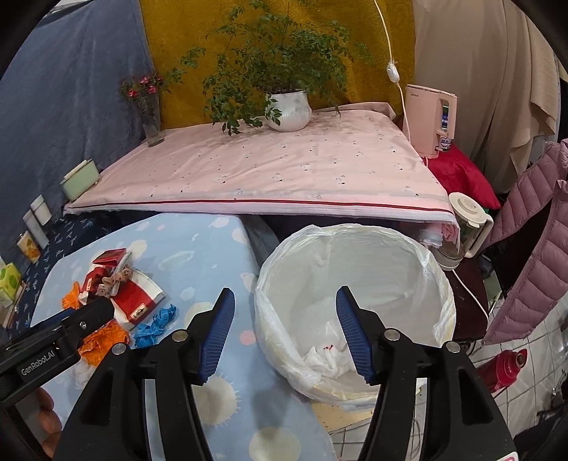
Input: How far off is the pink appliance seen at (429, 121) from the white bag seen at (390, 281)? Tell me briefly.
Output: It comes to 54.8 cm.
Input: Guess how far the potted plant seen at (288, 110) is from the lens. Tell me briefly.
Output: Approximately 60.7 cm.
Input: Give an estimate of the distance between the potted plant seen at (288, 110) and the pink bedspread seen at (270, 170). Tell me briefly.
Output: 30.0 cm or so.
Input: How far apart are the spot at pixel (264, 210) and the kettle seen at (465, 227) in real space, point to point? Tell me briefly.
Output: Estimated: 53.2 cm.
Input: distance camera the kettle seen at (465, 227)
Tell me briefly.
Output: About 45.3 cm.
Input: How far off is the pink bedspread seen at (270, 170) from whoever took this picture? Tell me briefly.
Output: The depth is 45.5 cm.
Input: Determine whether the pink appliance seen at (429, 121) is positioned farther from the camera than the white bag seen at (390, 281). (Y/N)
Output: Y.
